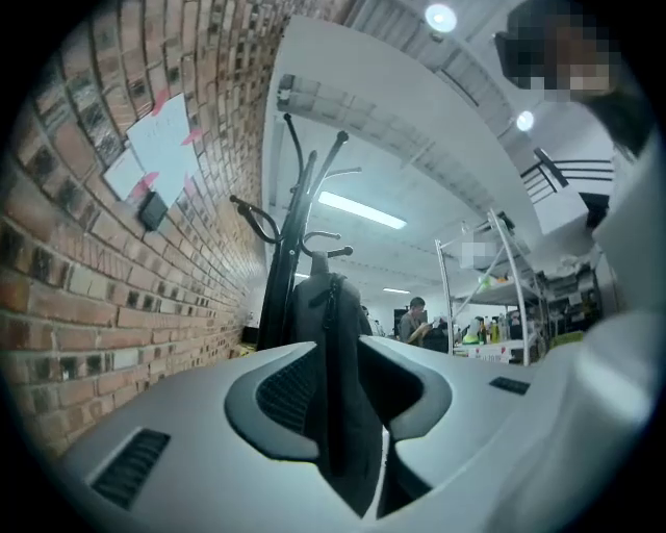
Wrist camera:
Query: distance from camera to the surface at (438, 194)?
Result: 68 in.
Query: distance from camera to the surface at (459, 346)?
Result: 37 in.
Query: distance from camera to the surface at (272, 162)?
Result: 61 in.
Query: distance from camera to the surface at (330, 355)?
Result: 6 in.
Query: distance from camera to the surface at (282, 303)?
Result: 10 in.
